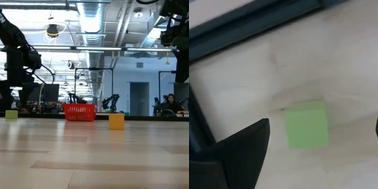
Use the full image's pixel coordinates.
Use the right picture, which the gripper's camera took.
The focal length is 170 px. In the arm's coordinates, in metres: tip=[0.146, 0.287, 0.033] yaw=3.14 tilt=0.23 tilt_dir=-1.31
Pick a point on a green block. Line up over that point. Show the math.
Green block: at (306, 125)
Going straight down, the gripper lands at: (322, 121)
Offset right in the image ≈ -0.011 m
Offset up in the image ≈ -0.003 m
Image right, in the arm's axes = (cos(yaw), sin(yaw)) = (cos(3.14), sin(3.14)) = (-1.000, 0.002)
Image up, in the arm's axes = (-sin(yaw), cos(yaw)) = (-0.002, -1.000)
Move = offset right * image right + offset up * image up = -0.011 * (-1.000, 0.002) + (-0.003) * (-0.002, -1.000) = (0.011, 0.003) m
Goal = tip + move = (0.146, 0.287) + (0.011, 0.003) = (0.157, 0.290) m
Length of the move = sqrt(0.011^2 + 0.003^2) = 0.011 m
Lined up before moving (within 0.02 m)? 0.011 < 0.02, so yes
